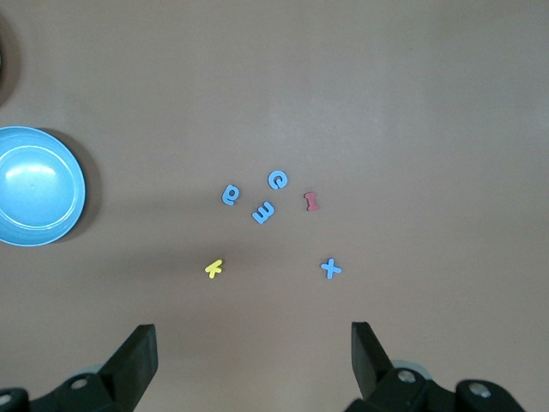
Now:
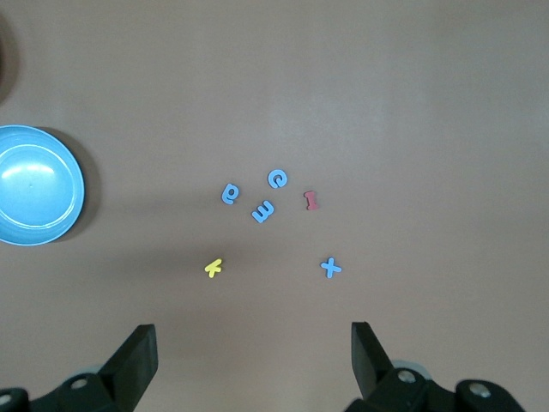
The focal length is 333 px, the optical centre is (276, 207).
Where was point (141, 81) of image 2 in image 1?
[142, 83]
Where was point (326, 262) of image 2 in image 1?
[326, 263]
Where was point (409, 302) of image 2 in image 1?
[409, 303]
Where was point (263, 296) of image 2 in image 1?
[264, 297]
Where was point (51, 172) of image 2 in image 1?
[52, 174]
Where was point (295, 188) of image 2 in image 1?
[295, 189]
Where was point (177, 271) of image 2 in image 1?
[177, 272]
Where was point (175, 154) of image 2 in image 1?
[176, 155]
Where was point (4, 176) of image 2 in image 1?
[6, 177]
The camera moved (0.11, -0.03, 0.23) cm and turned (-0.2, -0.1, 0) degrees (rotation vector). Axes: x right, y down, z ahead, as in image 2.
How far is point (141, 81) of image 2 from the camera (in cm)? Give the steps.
Same point in image 1: (142, 83)
Lens distortion: small
Corrected for the turn = (142, 83) rotated by (0.2, 0.1, 0) degrees = (143, 82)
Shift in x = 143 - 141 = 2 px, too small to triangulate
Estimated depth ≈ 54.3 cm
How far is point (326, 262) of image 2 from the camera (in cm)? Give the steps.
Same point in image 1: (326, 263)
Lens distortion: small
Corrected for the turn = (326, 263) rotated by (0.2, 0.1, 0) degrees = (327, 262)
Shift in x = 327 - 326 = 1 px, too small to triangulate
Estimated depth ≈ 59.7 cm
